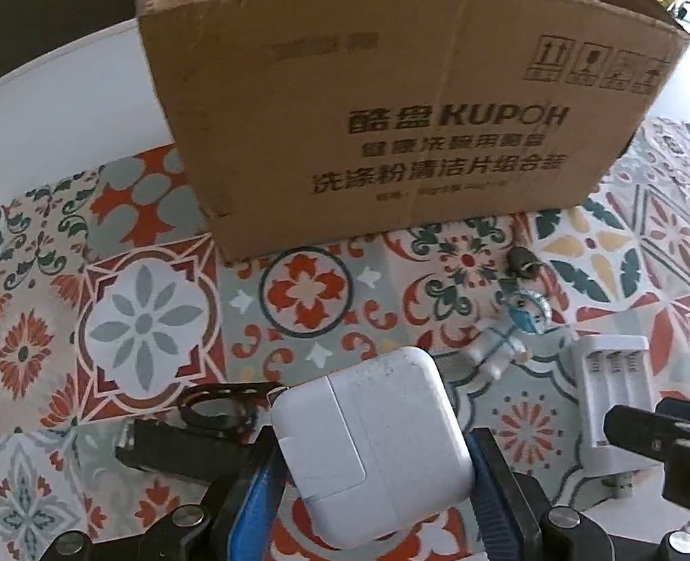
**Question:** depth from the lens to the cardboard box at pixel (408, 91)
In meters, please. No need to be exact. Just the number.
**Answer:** 0.15

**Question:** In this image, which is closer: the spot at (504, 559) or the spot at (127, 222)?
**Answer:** spot at (504, 559)

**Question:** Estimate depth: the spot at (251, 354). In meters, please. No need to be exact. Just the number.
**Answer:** 0.21

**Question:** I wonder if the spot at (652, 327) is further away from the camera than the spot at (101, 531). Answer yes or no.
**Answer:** Yes

